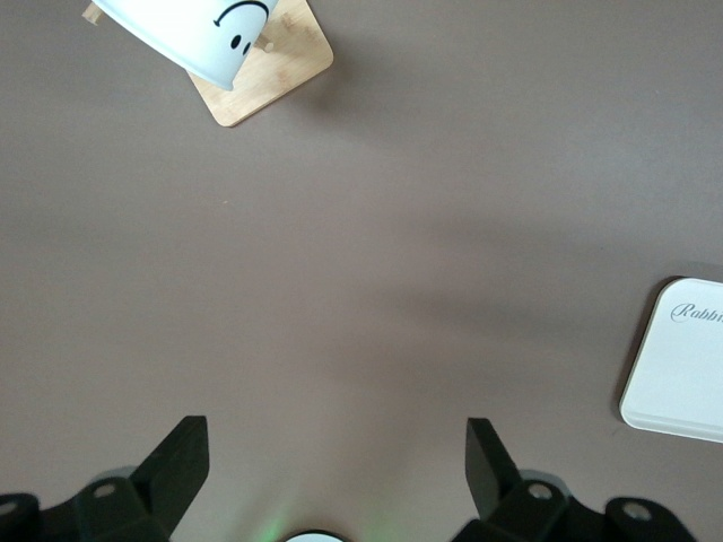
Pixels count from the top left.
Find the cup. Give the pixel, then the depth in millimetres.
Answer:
x=186, y=35, 250 mm
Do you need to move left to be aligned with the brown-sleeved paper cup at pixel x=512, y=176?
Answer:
This photo doesn't show any brown-sleeved paper cup.
